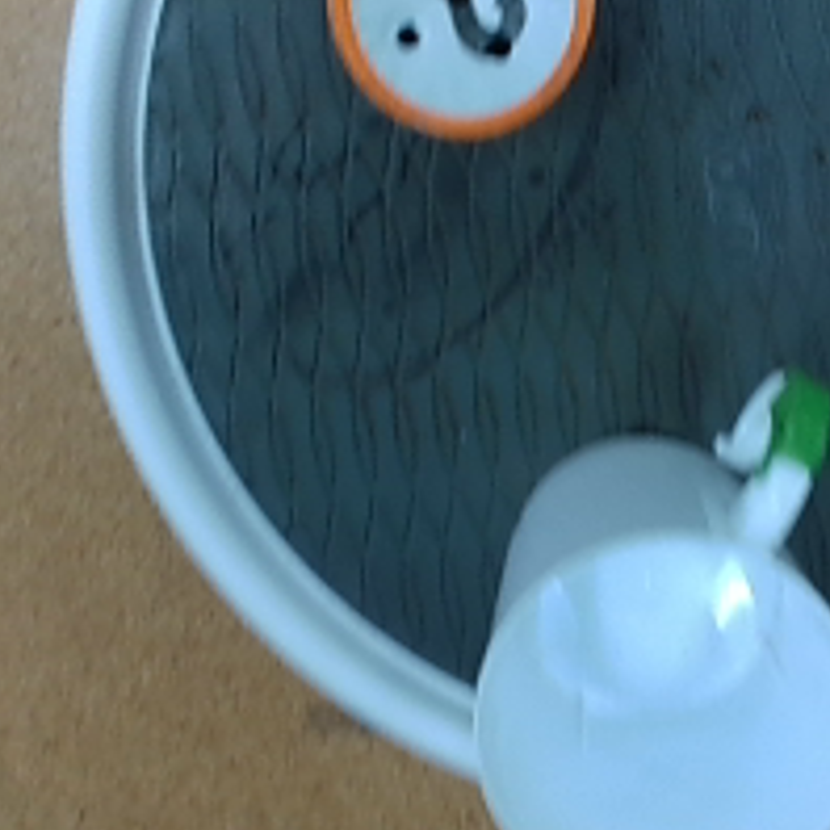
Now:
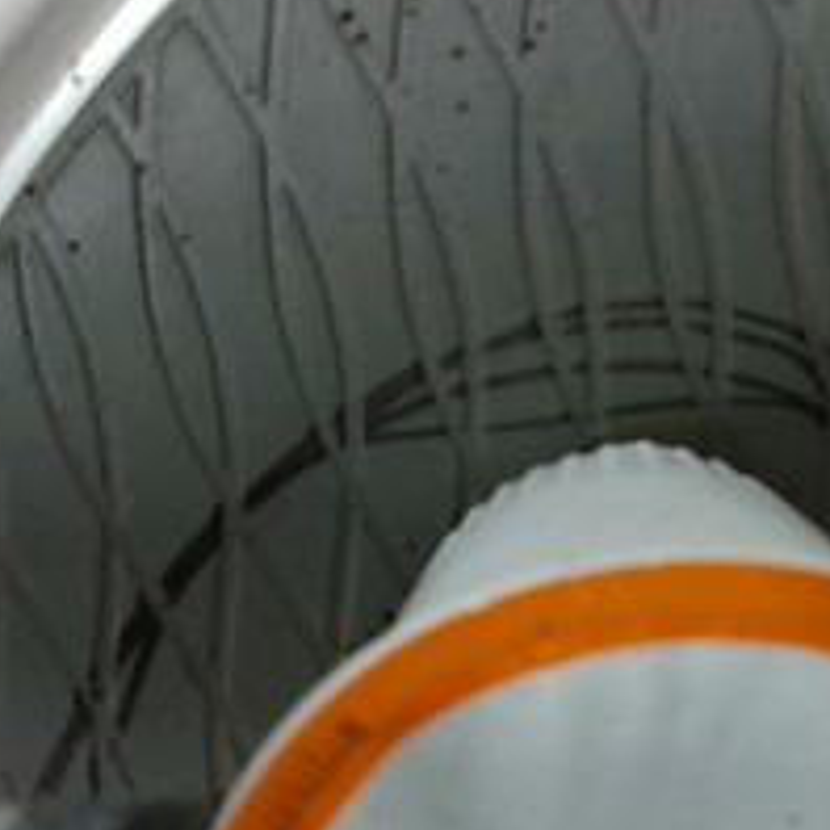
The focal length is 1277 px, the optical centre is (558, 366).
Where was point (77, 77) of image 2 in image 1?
out of view
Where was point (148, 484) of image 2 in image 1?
out of view
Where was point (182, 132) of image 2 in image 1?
out of view
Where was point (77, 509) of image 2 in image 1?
out of view
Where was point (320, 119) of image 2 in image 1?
out of view
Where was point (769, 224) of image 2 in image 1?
out of view
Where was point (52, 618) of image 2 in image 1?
out of view
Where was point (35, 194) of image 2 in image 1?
out of view
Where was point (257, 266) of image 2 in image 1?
out of view
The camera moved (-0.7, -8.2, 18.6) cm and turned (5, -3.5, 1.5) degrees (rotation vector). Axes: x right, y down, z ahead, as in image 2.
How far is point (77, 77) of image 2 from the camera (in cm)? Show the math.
Match in image 1: out of view, so can't triangulate
Estimated depth: about 9.8 cm
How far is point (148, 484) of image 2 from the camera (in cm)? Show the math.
Match in image 1: out of view, so can't triangulate
Estimated depth: about 10.5 cm
